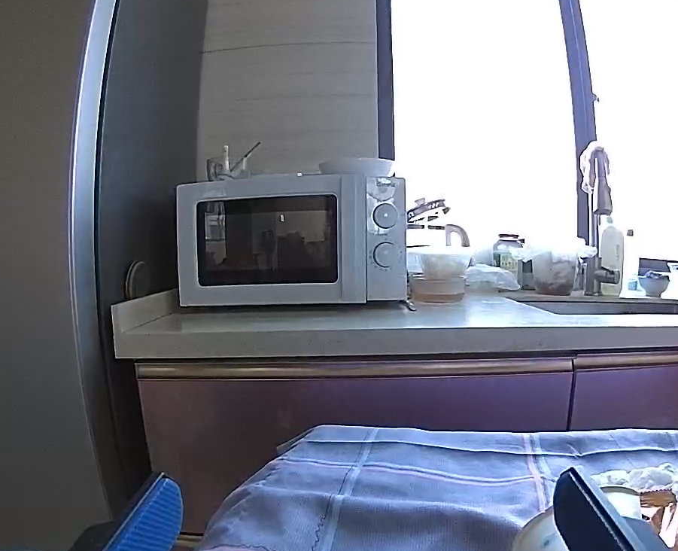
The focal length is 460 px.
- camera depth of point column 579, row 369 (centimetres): 69.1
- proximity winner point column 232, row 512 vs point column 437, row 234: point column 232, row 512
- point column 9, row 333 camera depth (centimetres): 59.1
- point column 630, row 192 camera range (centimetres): 138.9
